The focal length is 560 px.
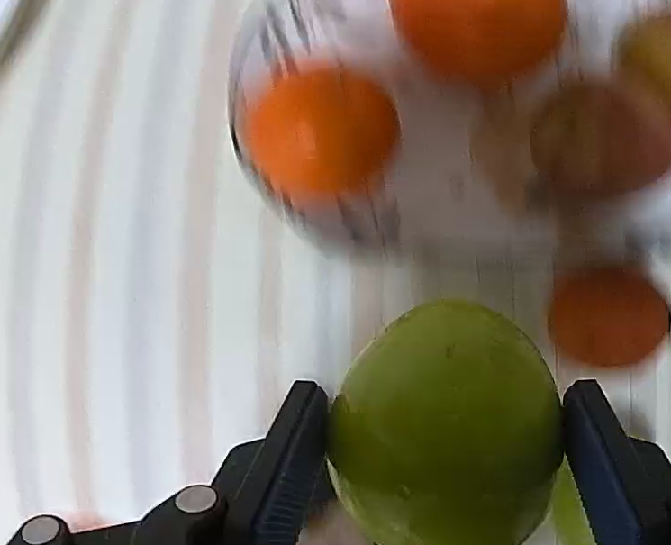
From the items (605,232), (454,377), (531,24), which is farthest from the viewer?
(605,232)

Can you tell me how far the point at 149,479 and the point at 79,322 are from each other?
0.082m

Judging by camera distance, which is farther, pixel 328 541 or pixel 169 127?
pixel 169 127

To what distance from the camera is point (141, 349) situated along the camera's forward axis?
25.2 cm

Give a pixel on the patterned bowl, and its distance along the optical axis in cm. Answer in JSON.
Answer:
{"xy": [294, 13], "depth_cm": 24.4}

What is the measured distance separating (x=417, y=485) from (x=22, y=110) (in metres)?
0.289

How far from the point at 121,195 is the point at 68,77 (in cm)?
8.1

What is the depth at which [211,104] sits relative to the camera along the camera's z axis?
0.870 feet

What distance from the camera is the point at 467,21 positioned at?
202 mm

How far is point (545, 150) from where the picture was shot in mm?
229

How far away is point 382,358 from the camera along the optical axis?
0.113 m

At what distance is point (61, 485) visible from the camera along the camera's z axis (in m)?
0.245

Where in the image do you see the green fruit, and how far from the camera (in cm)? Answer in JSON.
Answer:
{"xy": [445, 432], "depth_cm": 9.9}

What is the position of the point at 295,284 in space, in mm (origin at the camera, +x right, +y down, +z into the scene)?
(-18, 5, 253)

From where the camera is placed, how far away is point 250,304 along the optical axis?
0.253 meters

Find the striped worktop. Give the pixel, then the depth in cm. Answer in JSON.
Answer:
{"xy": [78, 176], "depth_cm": 26.3}

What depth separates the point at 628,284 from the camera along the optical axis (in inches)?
8.04

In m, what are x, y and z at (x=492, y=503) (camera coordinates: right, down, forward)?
(0.029, 0.045, 0.097)

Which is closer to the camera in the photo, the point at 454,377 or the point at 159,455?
the point at 454,377

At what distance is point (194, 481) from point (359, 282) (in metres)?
0.124
